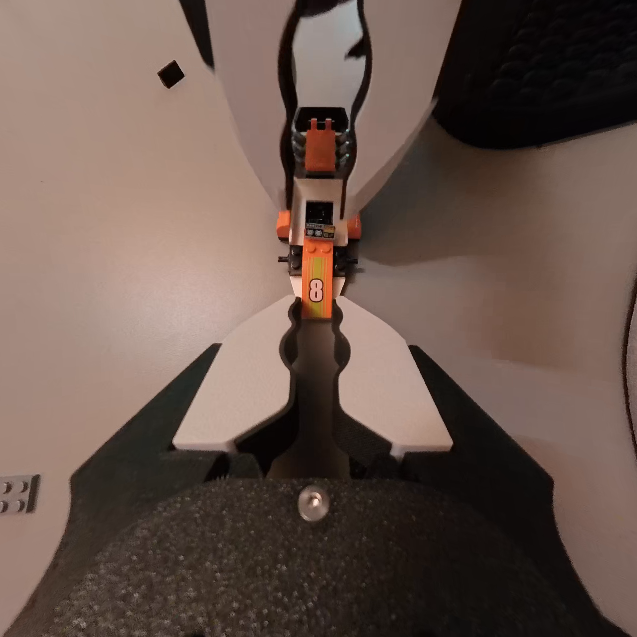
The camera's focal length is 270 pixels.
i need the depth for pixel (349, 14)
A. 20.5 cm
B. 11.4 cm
A
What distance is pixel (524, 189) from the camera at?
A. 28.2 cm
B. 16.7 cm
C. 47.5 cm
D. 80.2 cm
B
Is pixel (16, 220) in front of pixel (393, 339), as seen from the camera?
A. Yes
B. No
B
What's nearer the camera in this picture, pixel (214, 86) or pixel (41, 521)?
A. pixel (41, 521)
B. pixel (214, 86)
A
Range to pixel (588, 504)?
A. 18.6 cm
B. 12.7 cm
B
